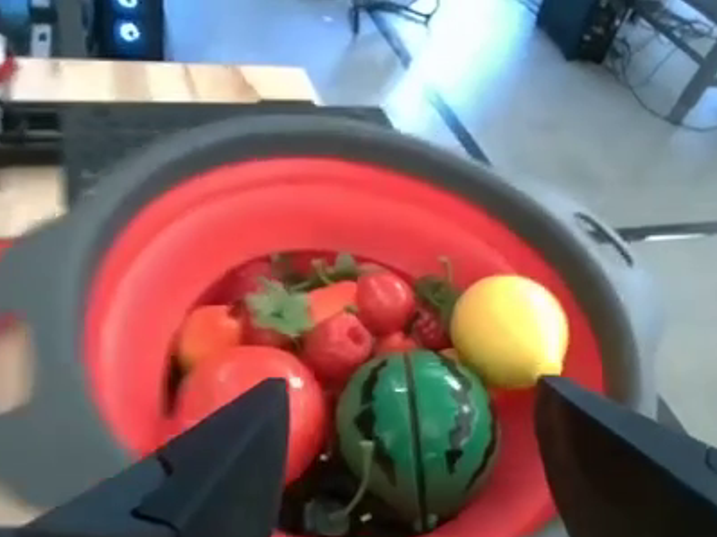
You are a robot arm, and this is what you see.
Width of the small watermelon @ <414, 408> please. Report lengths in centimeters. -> ~5.5 centimeters
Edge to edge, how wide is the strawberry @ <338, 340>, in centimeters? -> ~2.4 centimeters
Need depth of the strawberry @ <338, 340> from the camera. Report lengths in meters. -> ~0.211 meters
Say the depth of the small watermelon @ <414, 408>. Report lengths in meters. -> ~0.188 meters
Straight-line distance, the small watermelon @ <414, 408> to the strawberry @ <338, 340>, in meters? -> ~0.040 meters
